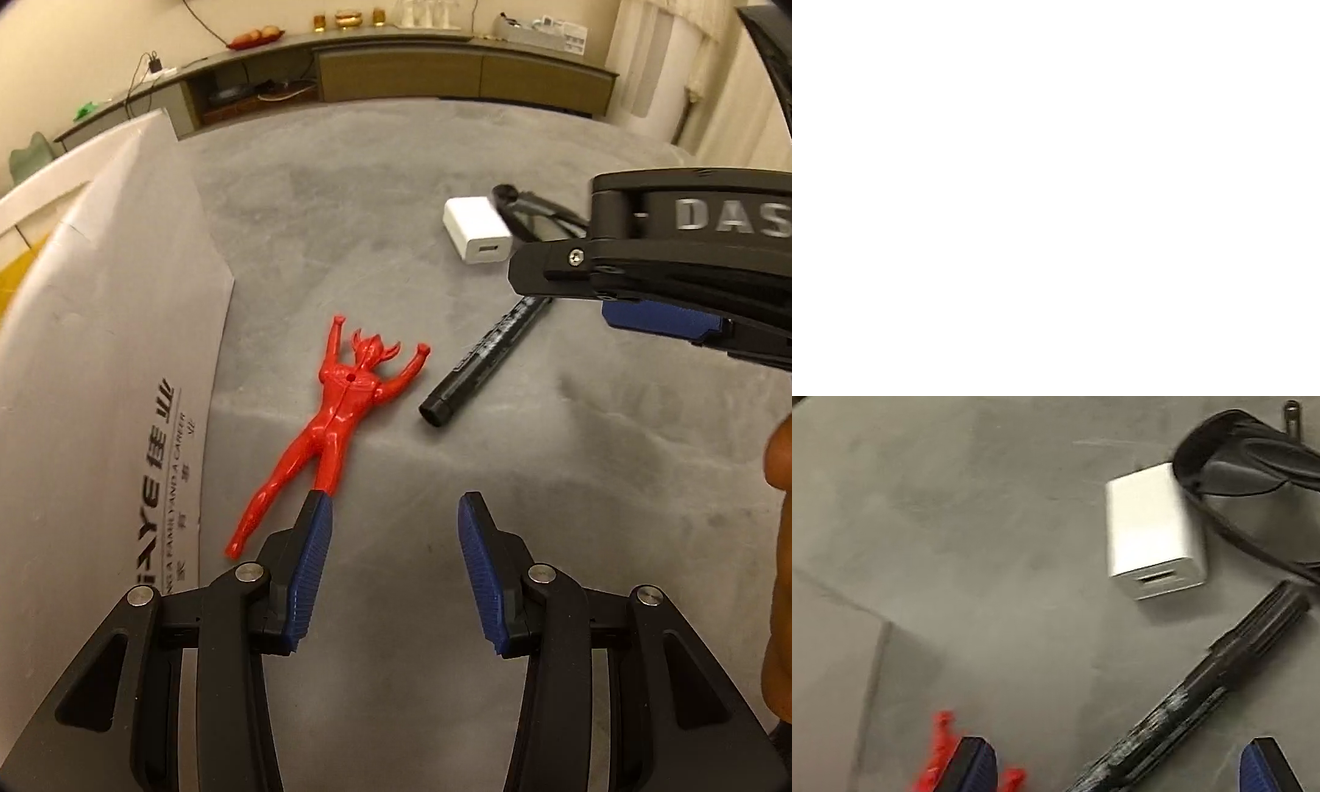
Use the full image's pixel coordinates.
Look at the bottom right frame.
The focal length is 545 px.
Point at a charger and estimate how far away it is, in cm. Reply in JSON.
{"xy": [1153, 540], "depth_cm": 18.5}
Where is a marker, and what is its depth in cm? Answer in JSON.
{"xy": [1162, 730], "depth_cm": 16.4}
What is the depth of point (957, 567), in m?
0.260
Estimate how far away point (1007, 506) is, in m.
0.262
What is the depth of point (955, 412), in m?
0.331
